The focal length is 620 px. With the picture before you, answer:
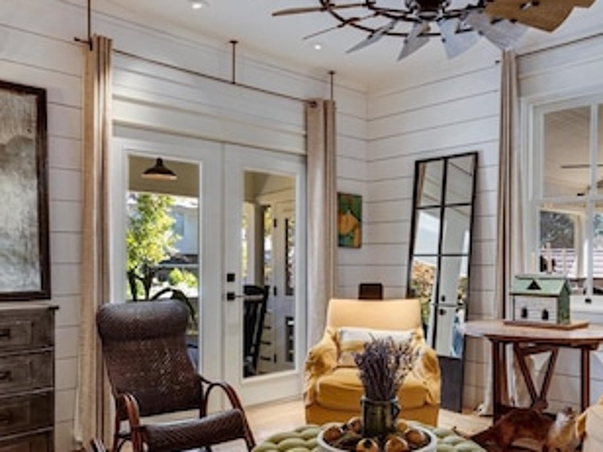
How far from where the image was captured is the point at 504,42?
3.00m

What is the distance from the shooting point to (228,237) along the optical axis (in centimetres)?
500

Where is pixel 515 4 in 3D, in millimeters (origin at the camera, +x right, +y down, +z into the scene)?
(918, -941, 2642)

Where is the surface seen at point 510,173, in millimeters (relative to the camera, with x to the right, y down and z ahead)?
(1559, -392, 4572)

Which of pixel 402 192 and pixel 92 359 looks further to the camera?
pixel 402 192

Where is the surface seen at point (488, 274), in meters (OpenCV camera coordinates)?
(1.48, 0.39, 4.81)

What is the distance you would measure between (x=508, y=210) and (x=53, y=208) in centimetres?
312

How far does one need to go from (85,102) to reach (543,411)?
138 inches

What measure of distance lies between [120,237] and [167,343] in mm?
882

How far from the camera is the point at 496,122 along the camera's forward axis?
483 centimetres

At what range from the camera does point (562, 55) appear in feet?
14.6

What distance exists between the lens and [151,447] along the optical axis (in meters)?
3.15

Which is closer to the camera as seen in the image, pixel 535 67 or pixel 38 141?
pixel 38 141

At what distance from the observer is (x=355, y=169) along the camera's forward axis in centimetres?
580

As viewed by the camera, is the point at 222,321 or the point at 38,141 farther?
the point at 222,321

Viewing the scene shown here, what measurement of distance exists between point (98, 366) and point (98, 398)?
0.19 m

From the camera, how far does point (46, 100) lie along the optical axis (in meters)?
3.97

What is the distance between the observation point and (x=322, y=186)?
534 centimetres

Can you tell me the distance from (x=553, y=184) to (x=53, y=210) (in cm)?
350

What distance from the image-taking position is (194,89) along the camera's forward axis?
15.6 feet

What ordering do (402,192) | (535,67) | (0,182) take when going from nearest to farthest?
(0,182), (535,67), (402,192)

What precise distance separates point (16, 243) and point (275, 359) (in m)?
2.31

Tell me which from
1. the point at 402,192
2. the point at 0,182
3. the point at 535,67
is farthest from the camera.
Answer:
the point at 402,192
